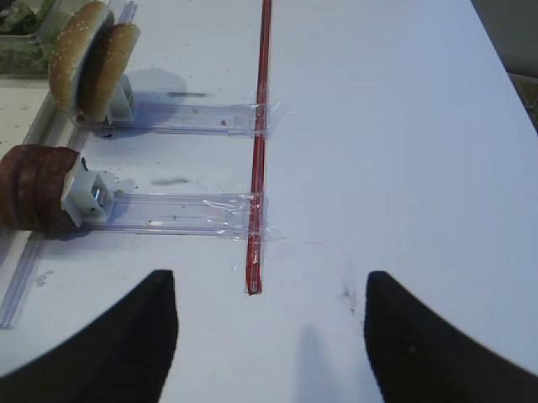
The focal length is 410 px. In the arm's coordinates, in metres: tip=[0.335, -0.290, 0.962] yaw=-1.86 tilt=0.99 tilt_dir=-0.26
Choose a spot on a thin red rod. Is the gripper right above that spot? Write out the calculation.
Thin red rod: pixel (258, 143)
Where the gripper would land: (281, 395)
Gap right in the picture ≈ -0.018 m
Gap up in the picture ≈ 0.213 m
Picture right, in the arm's axes = (cos(yaw), sin(yaw)) = (cos(-1.86), sin(-1.86)) = (-0.285, -0.958)
Picture up, in the arm's axes = (-sin(yaw), cos(yaw)) = (0.958, -0.285)
Move = gap right * picture right + gap up * picture up = -0.018 * (-0.285, -0.958) + 0.213 * (0.958, -0.285) = (0.209, -0.043) m
Target = tip + move = (0.335, -0.290) + (0.209, -0.043) = (0.544, -0.333) m
Distance to move = sqrt(0.209^2 + (-0.043)^2) = 0.213 m
Lined up (within 0.02 m)? 0.213 >= 0.02, so no
